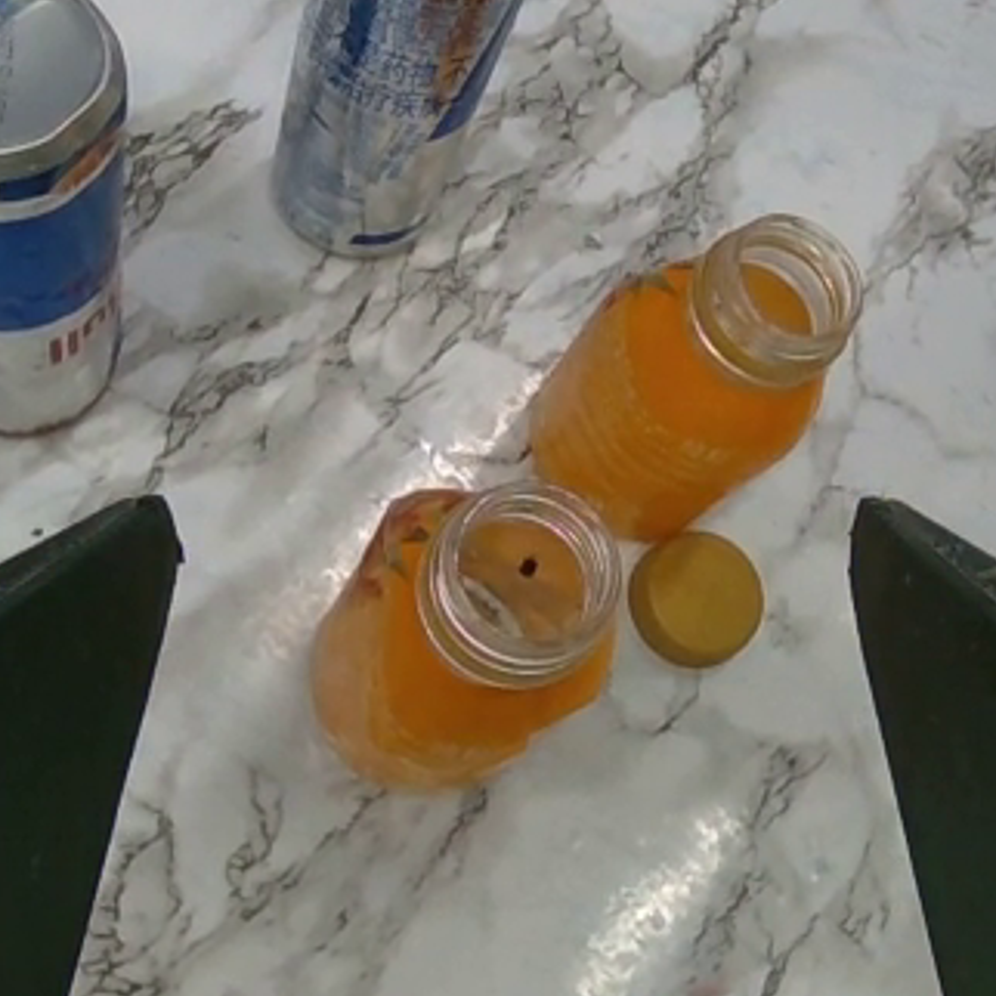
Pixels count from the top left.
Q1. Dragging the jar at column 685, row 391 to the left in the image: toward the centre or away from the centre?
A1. Toward the centre

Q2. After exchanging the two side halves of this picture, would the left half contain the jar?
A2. Yes

